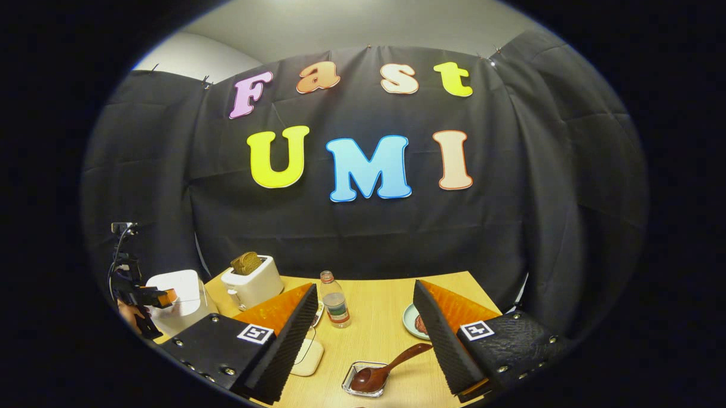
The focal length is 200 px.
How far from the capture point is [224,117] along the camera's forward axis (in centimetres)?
73.8

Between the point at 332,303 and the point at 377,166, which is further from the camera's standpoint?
the point at 377,166

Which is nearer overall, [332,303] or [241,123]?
[332,303]

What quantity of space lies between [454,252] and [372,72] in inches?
40.97

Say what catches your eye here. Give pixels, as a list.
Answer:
- small glass dish (352, 388)
- wooden spoon (386, 368)

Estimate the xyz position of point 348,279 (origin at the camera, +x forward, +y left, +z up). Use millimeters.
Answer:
(796, 67, -381)

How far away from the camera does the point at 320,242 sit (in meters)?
0.786

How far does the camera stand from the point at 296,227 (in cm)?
78.6

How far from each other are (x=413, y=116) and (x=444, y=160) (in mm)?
259

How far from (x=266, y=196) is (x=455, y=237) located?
855mm

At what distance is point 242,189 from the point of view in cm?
77.6

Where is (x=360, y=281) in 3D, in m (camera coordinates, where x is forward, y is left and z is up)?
(0.679, 0.009, -0.334)

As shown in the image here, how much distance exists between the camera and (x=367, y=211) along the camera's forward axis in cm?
76.8

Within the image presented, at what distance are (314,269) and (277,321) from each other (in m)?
0.781

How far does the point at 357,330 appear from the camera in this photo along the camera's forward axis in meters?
0.414

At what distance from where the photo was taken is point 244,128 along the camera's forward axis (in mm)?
750

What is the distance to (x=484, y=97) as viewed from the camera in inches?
27.36
